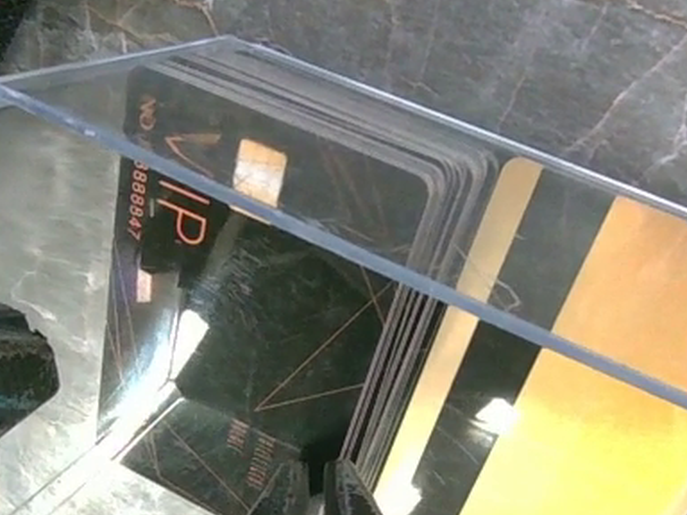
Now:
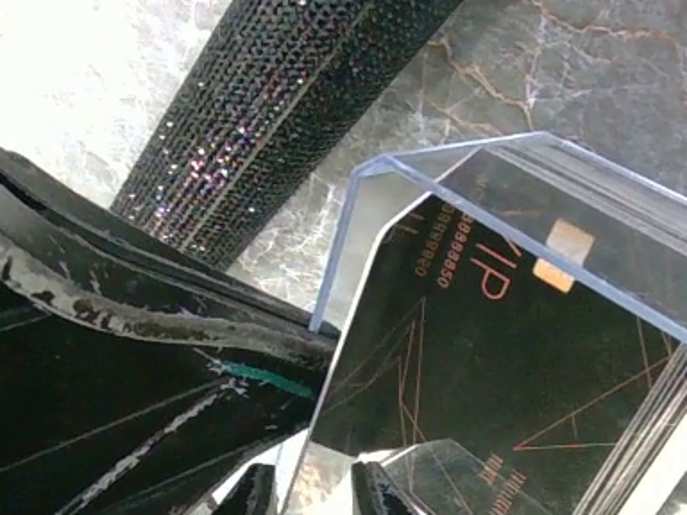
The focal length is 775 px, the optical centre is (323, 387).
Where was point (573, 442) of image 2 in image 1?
[317, 391]
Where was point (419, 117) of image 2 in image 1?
[89, 33]
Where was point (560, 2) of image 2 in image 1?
out of view
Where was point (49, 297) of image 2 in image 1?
out of view
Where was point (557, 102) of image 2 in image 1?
out of view
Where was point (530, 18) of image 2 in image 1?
out of view
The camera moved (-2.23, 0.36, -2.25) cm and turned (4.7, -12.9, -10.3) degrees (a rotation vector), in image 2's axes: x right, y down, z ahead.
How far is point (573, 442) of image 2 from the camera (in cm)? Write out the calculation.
Match in image 1: (317, 391)
Lens distortion: small
With the camera's turn undone = (317, 391) rotated by (-4.7, 12.9, 10.3) degrees = (487, 470)
Shift in x = 487 - 573 = -86 px
Pixels from centre = 487 - 323 = 164 px
Depth = (focal length * move right - pixels from centre * move ahead) / shift = (775 * (-2.23) - 164 * (-2.25)) / (-86) = (-1728.25 - (-369)) / (-86) = -1359.25 / (-86) = 15.8 cm
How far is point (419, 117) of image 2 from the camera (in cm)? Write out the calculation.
Match in image 1: (89, 33)
Lens distortion: small
With the camera's turn undone = (89, 33) rotated by (-4.7, 12.9, 10.3) degrees = (330, 98)
Shift in x = 330 - 419 = -89 px
Pixels from centre = 330 - 323 = 7 px
Depth = (focal length * move right - pixels from centre * move ahead) / shift = (775 * (-2.23) - 7 * (-2.25)) / (-89) = (-1728.25 - (-15.75)) / (-89) = -1712.5 / (-89) = 19.2 cm
